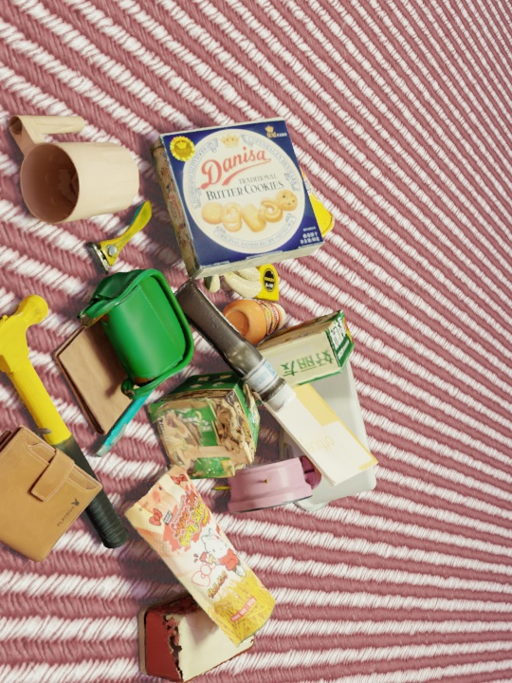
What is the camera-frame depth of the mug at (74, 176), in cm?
94.0
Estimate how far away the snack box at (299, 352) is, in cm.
120.8
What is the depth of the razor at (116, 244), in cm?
104.1
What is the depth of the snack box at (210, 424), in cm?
111.1
